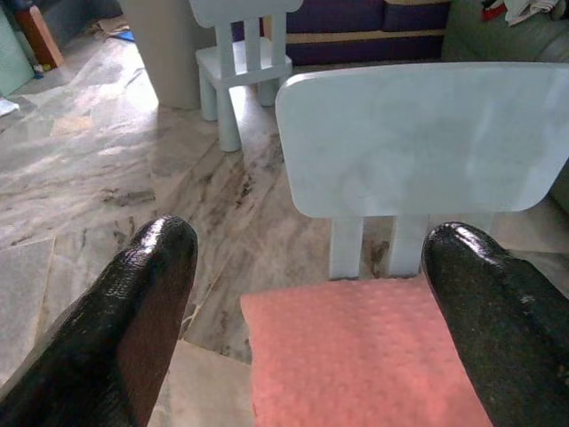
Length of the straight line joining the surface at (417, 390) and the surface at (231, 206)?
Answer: 833 mm
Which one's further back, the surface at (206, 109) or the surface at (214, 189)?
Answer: the surface at (206, 109)
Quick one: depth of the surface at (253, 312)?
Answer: 533 mm
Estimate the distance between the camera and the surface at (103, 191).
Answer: 1220 mm
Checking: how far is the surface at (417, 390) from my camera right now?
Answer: 413 mm
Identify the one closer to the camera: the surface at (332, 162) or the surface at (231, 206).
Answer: the surface at (332, 162)
